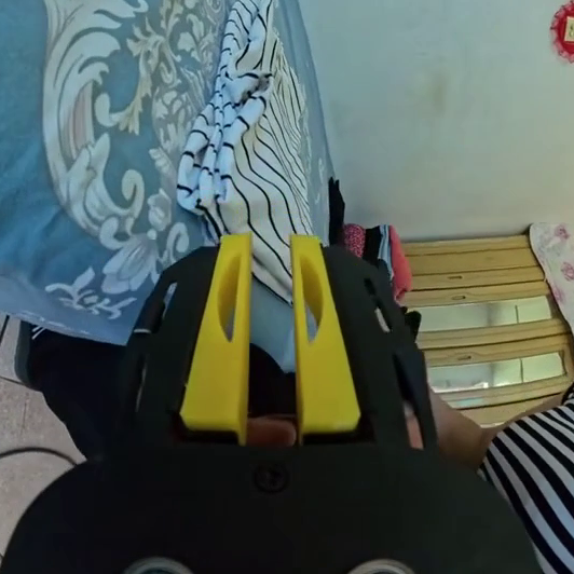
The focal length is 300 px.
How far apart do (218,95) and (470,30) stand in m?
1.156

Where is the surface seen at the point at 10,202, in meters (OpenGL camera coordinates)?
(-0.109, 0.030, -0.084)

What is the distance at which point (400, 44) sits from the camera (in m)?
0.828

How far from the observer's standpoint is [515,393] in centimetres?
156.6

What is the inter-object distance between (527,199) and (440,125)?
957 mm

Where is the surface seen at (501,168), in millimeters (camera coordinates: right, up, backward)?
(1200, 606, -1348)

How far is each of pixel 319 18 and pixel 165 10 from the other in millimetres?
959

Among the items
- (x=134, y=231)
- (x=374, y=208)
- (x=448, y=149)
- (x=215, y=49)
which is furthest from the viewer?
(x=374, y=208)

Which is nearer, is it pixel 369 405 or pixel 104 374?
pixel 369 405

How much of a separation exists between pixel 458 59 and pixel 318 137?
0.661 meters

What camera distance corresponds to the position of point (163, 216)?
166 mm

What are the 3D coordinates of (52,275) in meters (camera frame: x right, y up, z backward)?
(-0.117, 0.002, -0.124)

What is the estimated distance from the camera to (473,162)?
1343 mm

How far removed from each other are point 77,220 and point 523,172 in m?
1.993

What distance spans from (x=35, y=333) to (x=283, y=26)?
0.847 m

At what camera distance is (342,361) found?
0.254 ft

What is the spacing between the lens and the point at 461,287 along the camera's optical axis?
6.110 feet

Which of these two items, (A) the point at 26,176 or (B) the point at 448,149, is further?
(B) the point at 448,149

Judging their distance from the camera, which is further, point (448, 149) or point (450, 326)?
point (450, 326)

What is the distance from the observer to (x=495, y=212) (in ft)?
5.622

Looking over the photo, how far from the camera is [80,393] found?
1.160 ft

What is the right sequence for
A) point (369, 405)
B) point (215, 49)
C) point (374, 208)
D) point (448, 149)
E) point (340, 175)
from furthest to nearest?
1. point (374, 208)
2. point (340, 175)
3. point (448, 149)
4. point (215, 49)
5. point (369, 405)

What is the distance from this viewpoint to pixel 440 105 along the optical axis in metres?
1.055
